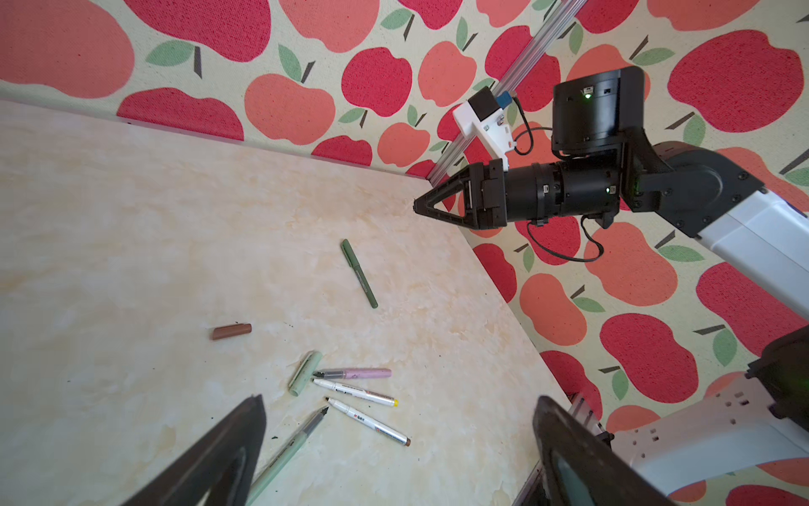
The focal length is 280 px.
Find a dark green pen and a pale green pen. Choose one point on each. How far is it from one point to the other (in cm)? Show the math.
Dark green pen: pixel (344, 245), depth ≈ 53.7 cm
Pale green pen: pixel (301, 436), depth ≈ 32.0 cm
Offset in the image plane ≈ 20.4 cm
Depth offset = 53.7 − 32.0 = 21.7 cm
Total distance = √(offset in the image plane² + depth offset²) = √(20.4² + 21.7²) = 29.8 cm
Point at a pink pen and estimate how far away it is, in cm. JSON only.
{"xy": [330, 373], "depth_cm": 38.4}
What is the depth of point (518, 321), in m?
0.759
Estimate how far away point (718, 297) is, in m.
0.553
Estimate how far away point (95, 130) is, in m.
0.400
